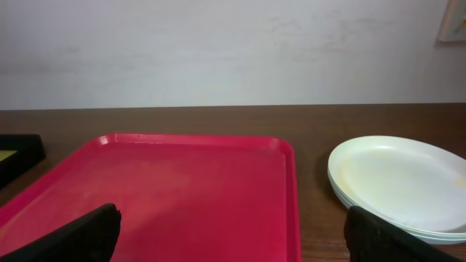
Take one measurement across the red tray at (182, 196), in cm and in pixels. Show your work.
Real size ~ 41.0 cm
Edges: (14, 197), (296, 197)
Size in pixels = 296 - 14 = 282 px
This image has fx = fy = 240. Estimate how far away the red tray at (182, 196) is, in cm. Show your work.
Distance = focal length * real size / size in pixels = 240 * 41.0 / 282 = 34.9 cm
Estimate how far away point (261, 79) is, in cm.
59.6
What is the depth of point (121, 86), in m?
0.655
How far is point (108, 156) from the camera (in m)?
0.463
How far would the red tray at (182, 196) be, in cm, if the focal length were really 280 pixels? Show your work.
Distance = focal length * real size / size in pixels = 280 * 41.0 / 282 = 40.7 cm
